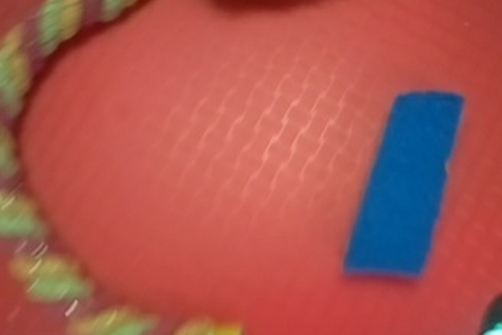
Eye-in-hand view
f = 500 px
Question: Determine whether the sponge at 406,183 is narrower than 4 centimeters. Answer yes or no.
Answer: yes

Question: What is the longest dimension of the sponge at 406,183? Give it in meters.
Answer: Looks like 0.070 meters.

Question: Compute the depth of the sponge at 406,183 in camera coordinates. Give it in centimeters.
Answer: I'd say 18.0 centimeters.

